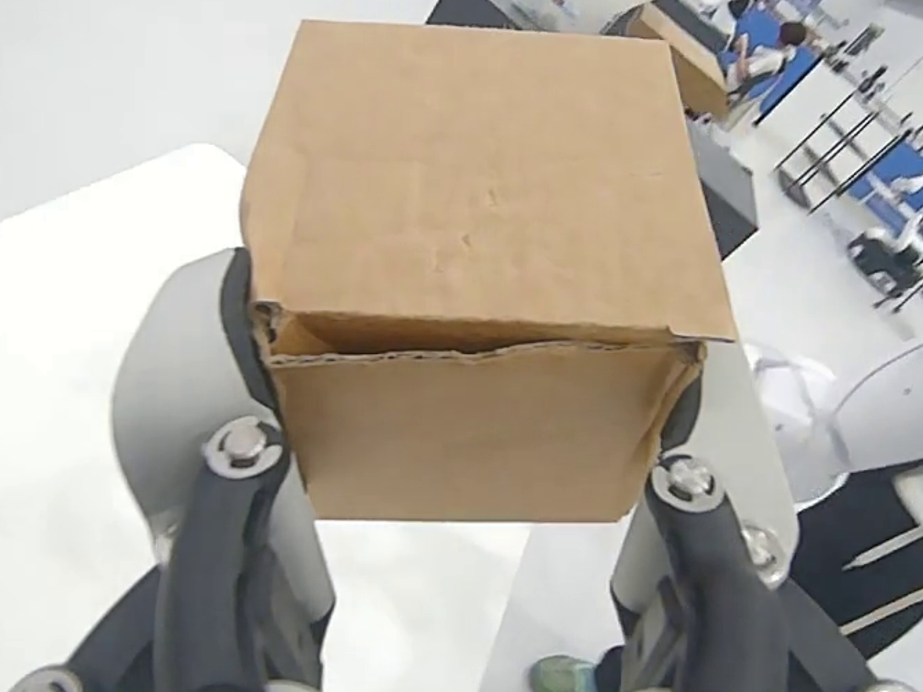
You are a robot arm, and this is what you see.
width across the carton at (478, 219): 73 millimeters
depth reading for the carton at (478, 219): 105 millimeters
